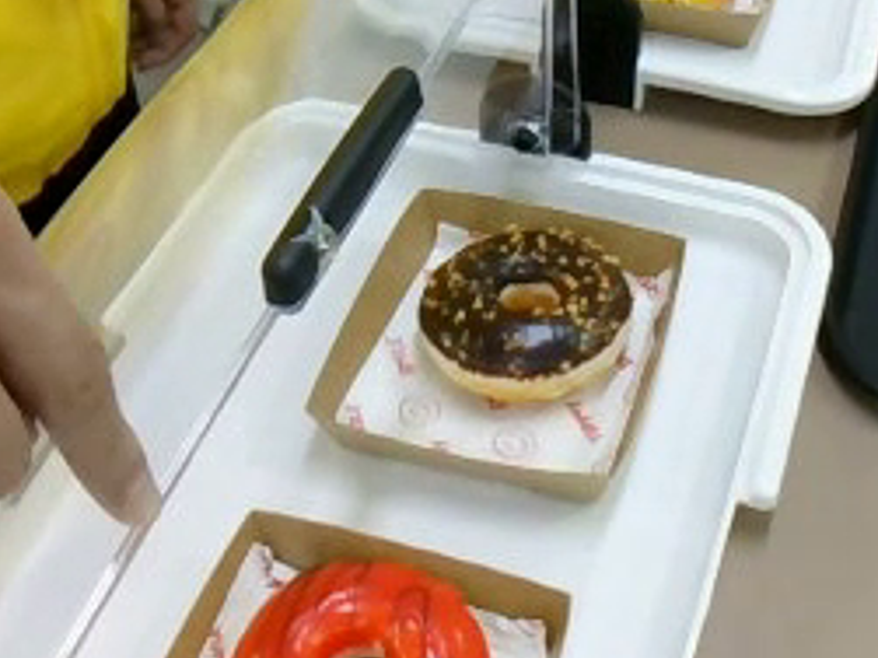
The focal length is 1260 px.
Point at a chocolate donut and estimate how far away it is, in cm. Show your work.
Position in the image: (526, 316)
Endpoints: (418, 315), (631, 315)
Apparent size = 631 − 418 = 213 px
Physical size ≈ 9.3 cm
Depth = focal length × physical size / apparent size = 1260 × 9.3 / 213 = 55.0 cm
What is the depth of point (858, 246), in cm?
61.9
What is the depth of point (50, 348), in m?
0.253
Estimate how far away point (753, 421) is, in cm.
51.8
